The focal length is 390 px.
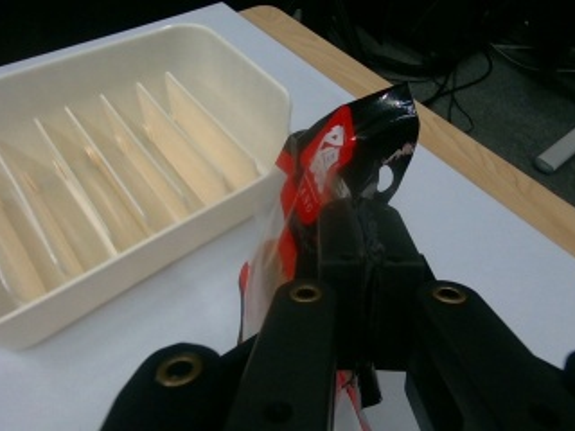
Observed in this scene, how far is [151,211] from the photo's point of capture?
31.2cm

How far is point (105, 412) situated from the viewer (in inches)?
9.09

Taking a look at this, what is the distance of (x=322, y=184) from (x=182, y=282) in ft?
0.610

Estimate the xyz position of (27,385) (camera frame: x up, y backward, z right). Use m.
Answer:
(-0.100, -0.239, -0.152)

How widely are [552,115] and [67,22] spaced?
5.289 feet

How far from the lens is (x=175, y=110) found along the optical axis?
33.8 cm

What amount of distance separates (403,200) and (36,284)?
0.279m

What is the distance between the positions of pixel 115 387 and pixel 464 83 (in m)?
1.609

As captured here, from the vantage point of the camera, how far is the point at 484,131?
51.86 inches

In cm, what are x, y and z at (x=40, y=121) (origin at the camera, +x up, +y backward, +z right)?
(6.8, -29.1, -17.6)

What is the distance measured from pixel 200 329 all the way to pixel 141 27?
15.06 inches

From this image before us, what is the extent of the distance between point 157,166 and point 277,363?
0.266 m

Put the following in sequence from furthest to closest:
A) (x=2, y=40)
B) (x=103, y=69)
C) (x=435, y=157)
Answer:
1. (x=2, y=40)
2. (x=435, y=157)
3. (x=103, y=69)

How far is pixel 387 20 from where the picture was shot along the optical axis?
145.8cm

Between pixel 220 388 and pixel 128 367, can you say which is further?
pixel 128 367

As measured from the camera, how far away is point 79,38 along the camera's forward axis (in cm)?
110.9

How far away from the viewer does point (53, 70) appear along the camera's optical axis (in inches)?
10.91

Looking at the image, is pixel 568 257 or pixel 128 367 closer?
pixel 128 367

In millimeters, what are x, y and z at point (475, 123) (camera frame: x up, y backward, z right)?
(331, -1347, 672)

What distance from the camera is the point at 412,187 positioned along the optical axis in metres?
0.340

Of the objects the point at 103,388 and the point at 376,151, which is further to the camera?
the point at 103,388

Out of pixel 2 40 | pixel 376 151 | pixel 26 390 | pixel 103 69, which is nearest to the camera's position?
pixel 376 151

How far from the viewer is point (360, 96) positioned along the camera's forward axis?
44.7 cm
